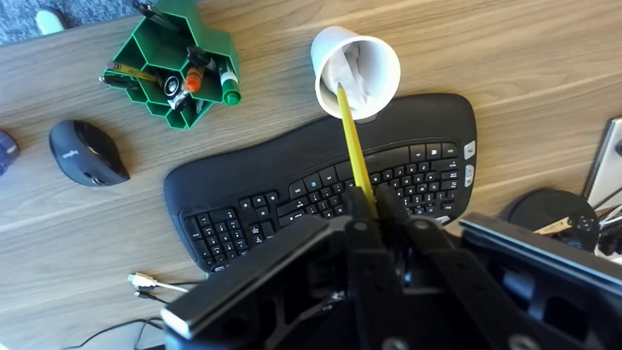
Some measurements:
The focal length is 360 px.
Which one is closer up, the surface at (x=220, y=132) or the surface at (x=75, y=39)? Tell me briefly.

The surface at (x=75, y=39) is closest.

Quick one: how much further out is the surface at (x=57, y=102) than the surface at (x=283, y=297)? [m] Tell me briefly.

Around 0.332 meters, I think.

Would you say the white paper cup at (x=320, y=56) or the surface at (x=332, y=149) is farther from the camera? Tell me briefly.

The surface at (x=332, y=149) is deeper.

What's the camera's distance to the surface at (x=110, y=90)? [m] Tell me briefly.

That's 0.436 meters.

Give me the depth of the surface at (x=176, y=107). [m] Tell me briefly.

It's roughly 0.381 meters from the lens.

